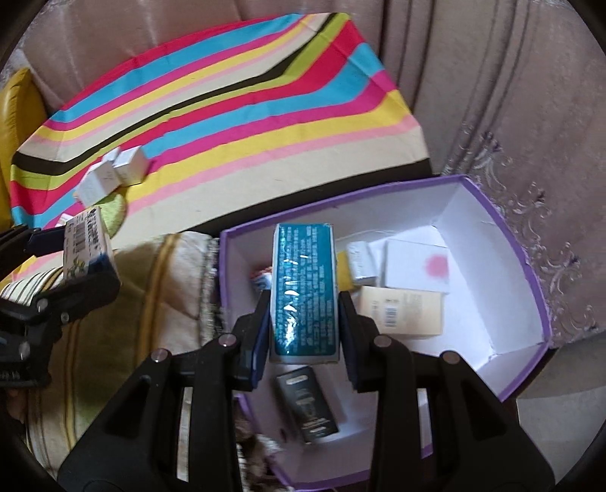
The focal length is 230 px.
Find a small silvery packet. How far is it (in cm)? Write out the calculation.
Pixel: (361, 264)
Edges: (349, 267), (374, 261)
Size in the image = sqrt((374 - 349)^2 + (267 - 261)^2) = 26 px
True size: about 2.9 cm
Depth = focal length * true size / size in the image = 230 * 2.9 / 26 = 25.7 cm
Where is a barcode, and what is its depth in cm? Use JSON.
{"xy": [391, 316], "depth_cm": 21.8}
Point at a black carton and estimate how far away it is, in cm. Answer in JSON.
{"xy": [309, 409], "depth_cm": 18.6}
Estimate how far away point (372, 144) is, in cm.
27.8
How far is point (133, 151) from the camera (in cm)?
24.2
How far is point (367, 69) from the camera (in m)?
0.296
